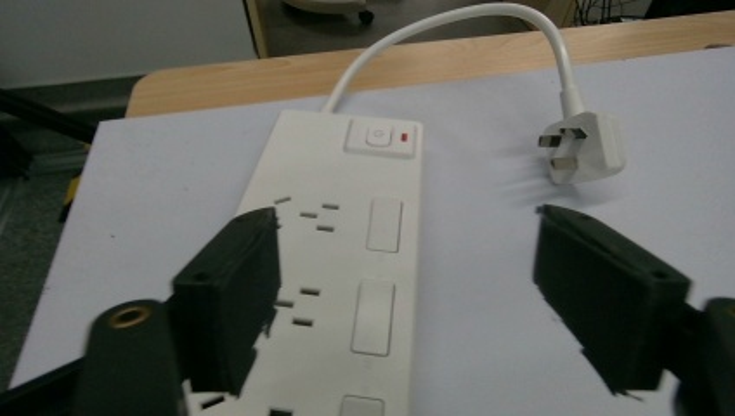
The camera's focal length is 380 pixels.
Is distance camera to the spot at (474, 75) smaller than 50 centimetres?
yep

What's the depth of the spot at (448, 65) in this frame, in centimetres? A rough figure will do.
about 34 centimetres

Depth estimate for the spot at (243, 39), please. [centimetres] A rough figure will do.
about 122 centimetres

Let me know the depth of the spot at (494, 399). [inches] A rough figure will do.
about 6 inches

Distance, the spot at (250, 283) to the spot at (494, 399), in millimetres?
about 124 millimetres

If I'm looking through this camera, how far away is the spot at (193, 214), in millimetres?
about 205 millimetres

